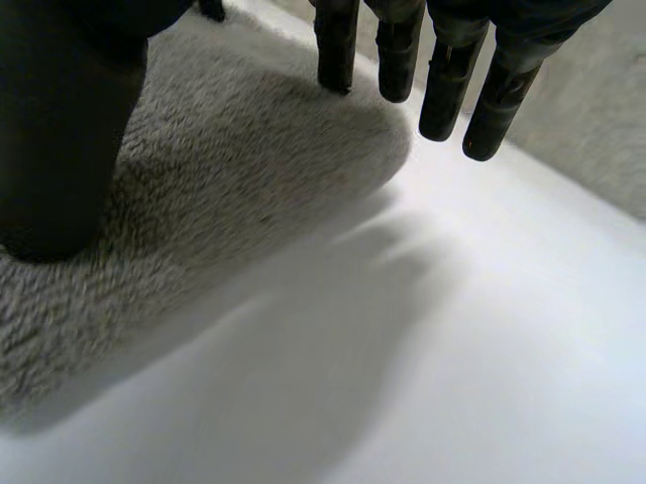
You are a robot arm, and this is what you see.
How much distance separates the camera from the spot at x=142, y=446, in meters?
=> 0.198
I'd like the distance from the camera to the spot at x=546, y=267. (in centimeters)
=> 36.1
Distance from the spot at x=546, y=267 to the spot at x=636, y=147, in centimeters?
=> 25.2
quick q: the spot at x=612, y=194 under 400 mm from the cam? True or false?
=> False.
